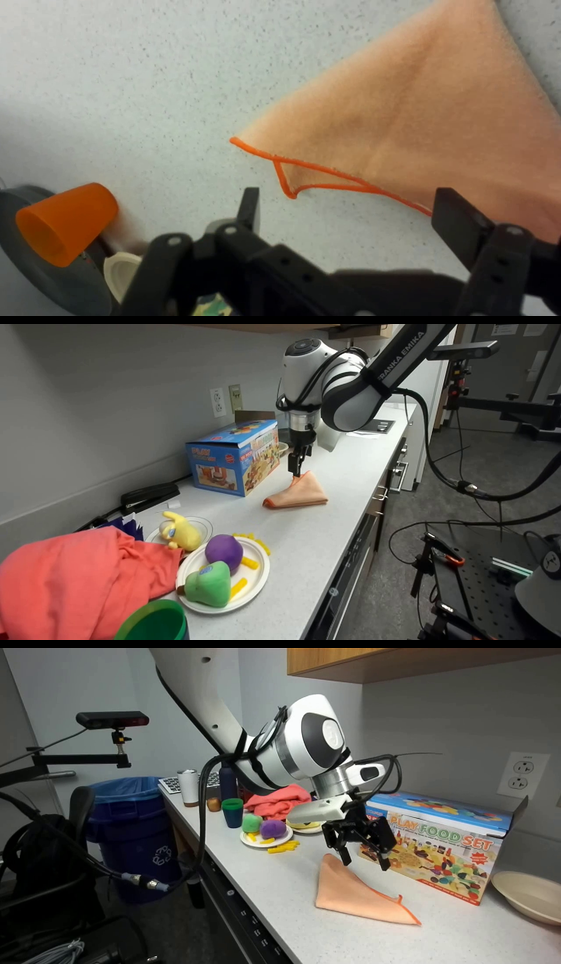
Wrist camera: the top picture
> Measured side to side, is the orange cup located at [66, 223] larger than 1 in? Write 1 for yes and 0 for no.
1
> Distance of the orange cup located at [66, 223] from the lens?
13 in from the camera.
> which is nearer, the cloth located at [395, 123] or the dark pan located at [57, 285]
I'd say the cloth.
